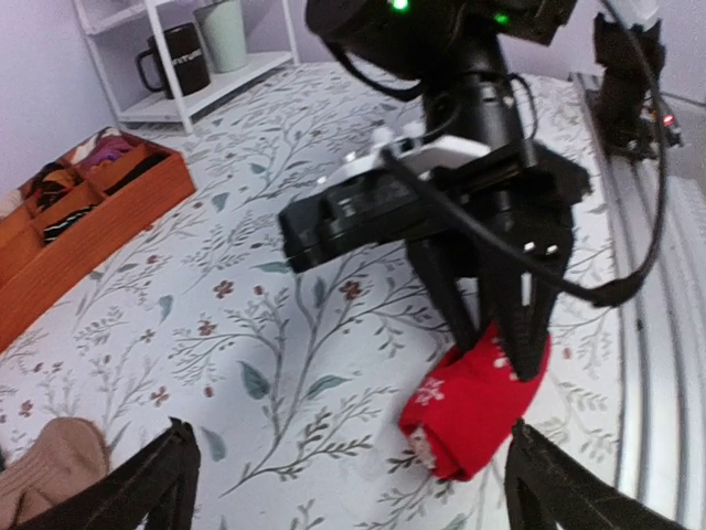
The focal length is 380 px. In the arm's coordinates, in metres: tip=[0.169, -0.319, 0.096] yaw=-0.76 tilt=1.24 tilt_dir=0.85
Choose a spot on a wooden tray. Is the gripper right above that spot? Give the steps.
Wooden tray: at (38, 271)
Spot straight below the gripper: (371, 500)
Offset right in the picture ≈ -0.292 m
Offset up in the picture ≈ 0.147 m
Picture right, in the arm's axes = (cos(yaw), sin(yaw)) = (cos(-0.76), sin(-0.76)) = (0.725, -0.689)
Picture up, in the arm's axes = (-sin(yaw), cos(yaw)) = (0.689, 0.725)
Move = offset right × picture right + offset up × picture up = -0.292 × (0.725, -0.689) + 0.147 × (0.689, 0.725) = (-0.110, 0.308) m
Goal = tip + move = (0.169, -0.319) + (-0.110, 0.308) = (0.059, -0.011) m
Distance to move = √((-0.110)² + 0.308²) = 0.327 m
Lined up (within 0.02 m)? 0.327 ≥ 0.02, so no
